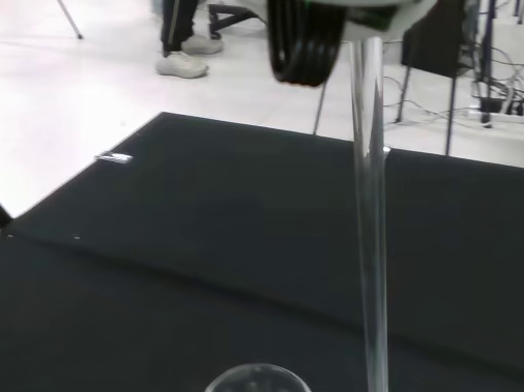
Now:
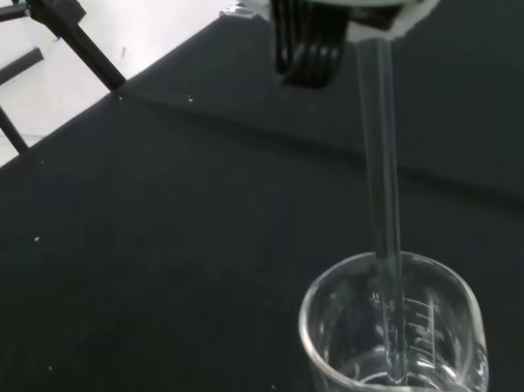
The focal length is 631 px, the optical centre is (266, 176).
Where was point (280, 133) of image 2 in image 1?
[158, 268]
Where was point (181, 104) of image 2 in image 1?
[71, 242]
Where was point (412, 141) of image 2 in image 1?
[263, 273]
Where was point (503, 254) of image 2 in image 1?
[331, 361]
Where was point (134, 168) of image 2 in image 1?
[30, 301]
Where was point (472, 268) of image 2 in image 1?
[310, 372]
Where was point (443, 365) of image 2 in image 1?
out of view
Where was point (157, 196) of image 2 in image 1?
[55, 326]
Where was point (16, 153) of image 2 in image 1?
out of view
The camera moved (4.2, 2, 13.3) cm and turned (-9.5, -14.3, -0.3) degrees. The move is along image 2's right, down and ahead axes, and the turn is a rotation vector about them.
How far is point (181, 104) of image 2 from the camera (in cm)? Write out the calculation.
Match in image 1: (71, 242)
Lens distortion: small
Corrected for the turn = (71, 242) rotated by (9.5, 14.3, 0.3) degrees = (235, 135)
Shift in x = 235 - 181 = 54 px
Pixels from centre = 235 - 266 = -31 px
Depth = (focal length * move right - pixels from centre * move ahead) / shift = (631 * 4.2 - (-31) * 13.3) / 54 = (2650.2 - (-412.3)) / 54 = 3062.5 / 54 = 56.7 cm
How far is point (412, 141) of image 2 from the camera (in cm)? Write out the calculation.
Match in image 1: (263, 273)
Lens distortion: small
Corrected for the turn = (263, 273) rotated by (9.5, 14.3, 0.3) degrees = (423, 169)
Shift in y = 169 - 141 = 28 px
Pixels from centre = 169 - 176 = -7 px
Depth = (focal length * move down - pixels from centre * move ahead) / shift = (631 * 2 - (-7) * 13.3) / 28 = (1262 - (-93.1)) / 28 = 1355.1 / 28 = 48.4 cm
